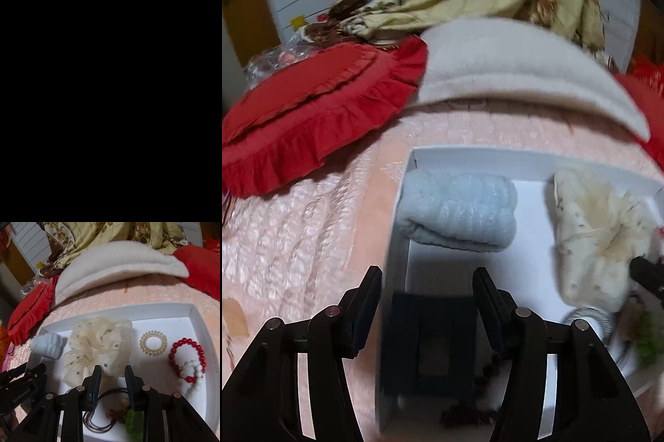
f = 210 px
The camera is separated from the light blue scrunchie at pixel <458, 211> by 125 mm.
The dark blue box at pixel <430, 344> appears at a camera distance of 100 mm.
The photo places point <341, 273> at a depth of 137 mm.
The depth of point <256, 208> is 173 mm.
